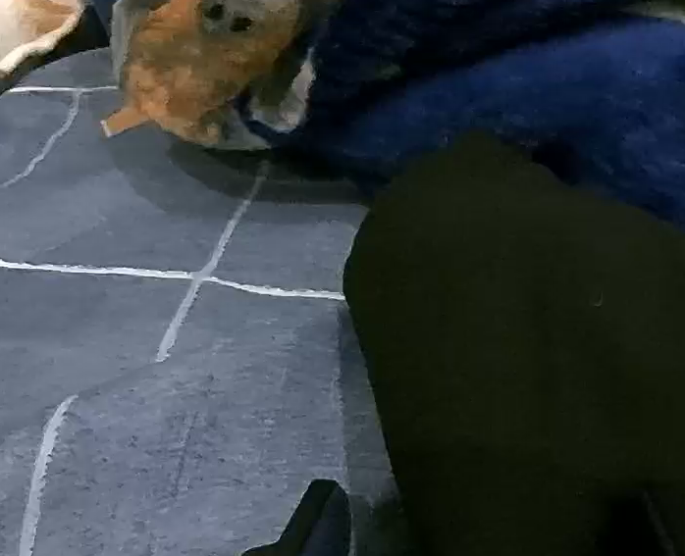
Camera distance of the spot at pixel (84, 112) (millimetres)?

291mm

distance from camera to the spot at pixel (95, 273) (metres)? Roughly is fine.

0.20m

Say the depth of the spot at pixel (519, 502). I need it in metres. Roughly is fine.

0.10m

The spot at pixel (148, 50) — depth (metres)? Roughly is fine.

0.20m

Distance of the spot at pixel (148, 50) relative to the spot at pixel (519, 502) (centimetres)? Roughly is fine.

18cm

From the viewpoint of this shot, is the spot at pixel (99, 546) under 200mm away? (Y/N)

Y

